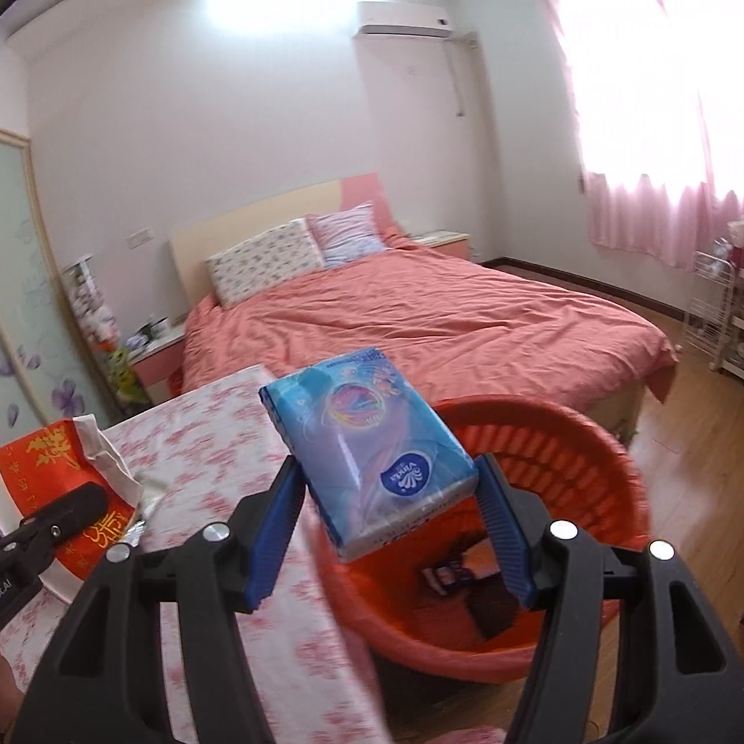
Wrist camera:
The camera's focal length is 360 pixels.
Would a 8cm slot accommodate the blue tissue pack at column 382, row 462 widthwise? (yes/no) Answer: yes
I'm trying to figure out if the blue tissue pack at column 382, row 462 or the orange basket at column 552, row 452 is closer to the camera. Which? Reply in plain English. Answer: From the camera's viewpoint, the closer of the blue tissue pack at column 382, row 462 and the orange basket at column 552, row 452 is the blue tissue pack.
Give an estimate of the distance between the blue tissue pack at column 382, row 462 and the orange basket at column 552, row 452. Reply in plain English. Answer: distance from the blue tissue pack at column 382, row 462 to the orange basket at column 552, row 452 is roughly 30.6cm
